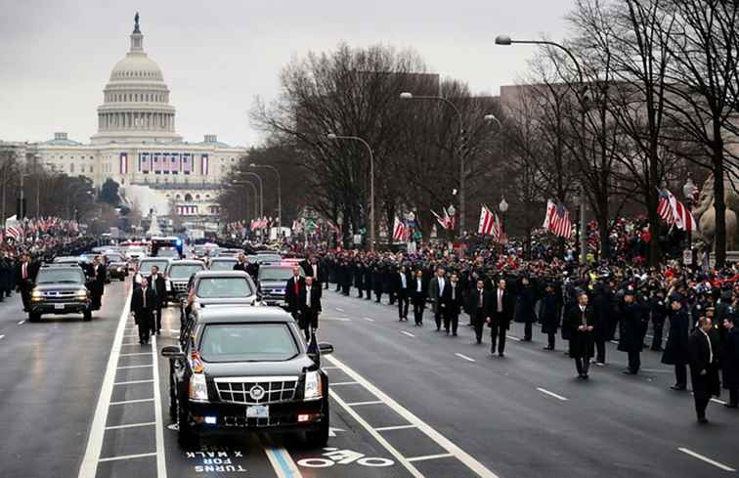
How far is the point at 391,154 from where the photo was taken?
77062mm

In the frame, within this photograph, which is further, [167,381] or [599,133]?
[599,133]

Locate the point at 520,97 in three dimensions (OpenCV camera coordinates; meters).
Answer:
(7.80, -7.32, 76.06)

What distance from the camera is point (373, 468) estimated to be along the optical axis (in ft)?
49.0

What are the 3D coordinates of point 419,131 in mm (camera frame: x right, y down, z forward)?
(2680, -5724, 78375)

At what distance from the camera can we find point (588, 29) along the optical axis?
1559 inches

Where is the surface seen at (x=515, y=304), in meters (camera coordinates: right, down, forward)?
(3.60, 1.61, 36.25)

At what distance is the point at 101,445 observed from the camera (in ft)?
54.0

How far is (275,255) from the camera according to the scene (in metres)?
62.3

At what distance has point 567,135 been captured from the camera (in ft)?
151

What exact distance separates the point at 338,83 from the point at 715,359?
59.3 meters

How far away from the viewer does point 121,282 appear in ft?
231

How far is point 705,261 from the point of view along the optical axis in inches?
1565

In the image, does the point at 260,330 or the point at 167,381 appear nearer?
the point at 260,330

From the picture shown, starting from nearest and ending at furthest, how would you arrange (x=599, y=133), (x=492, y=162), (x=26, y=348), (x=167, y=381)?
(x=167, y=381)
(x=26, y=348)
(x=599, y=133)
(x=492, y=162)

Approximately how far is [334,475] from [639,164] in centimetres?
6273

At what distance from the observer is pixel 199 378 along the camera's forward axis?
51.6ft

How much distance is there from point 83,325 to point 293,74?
43925mm

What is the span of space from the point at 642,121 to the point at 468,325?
34.7 meters

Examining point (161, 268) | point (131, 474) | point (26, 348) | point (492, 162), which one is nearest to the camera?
point (131, 474)

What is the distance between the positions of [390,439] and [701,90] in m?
18.2

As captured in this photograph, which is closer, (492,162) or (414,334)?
(414,334)

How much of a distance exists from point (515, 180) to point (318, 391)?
56.3 meters
